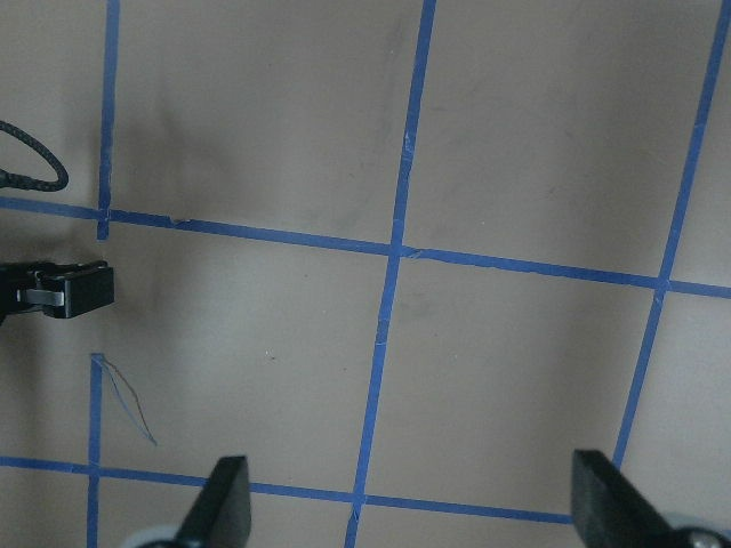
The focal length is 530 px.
(1) How far is the surface at (147,505) from where the picture was taken? Tell me briefly.
Solution: Maybe 497mm.
(2) Judging from the image, how far is the surface at (147,505) from the surface at (523,104)? Answer in a sentence.
Solution: The distance is about 491mm.
(3) Find the depth of the surface at (15,357). Answer in a sentence.
Solution: It's 465mm away.
(4) What depth does the camera see the surface at (690,143) at? Answer in a sentence.
Solution: The camera is 442mm from the surface at (690,143).
